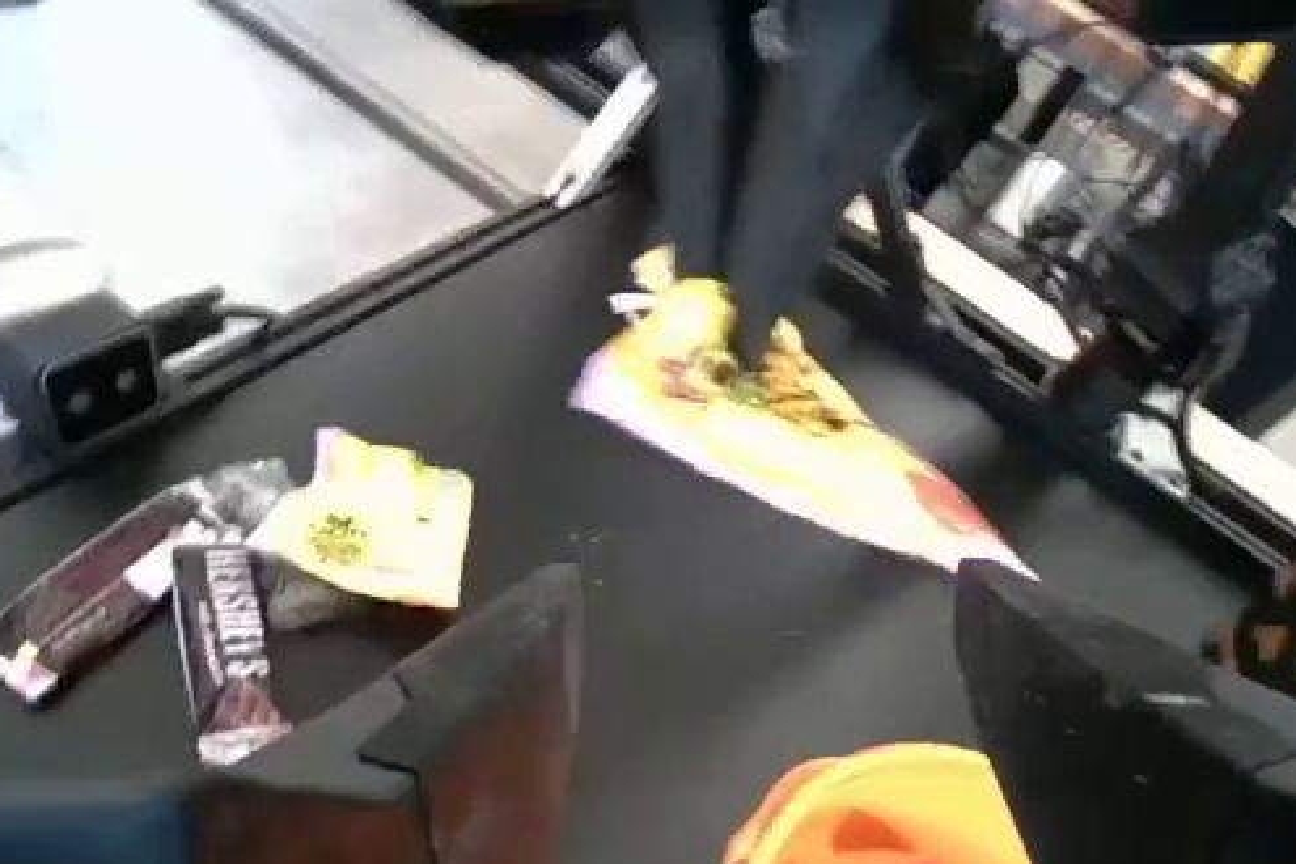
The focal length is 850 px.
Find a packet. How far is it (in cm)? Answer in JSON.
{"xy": [367, 527], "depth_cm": 33.5}
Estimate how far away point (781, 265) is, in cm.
14.8
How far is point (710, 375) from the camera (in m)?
0.151
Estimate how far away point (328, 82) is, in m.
1.996
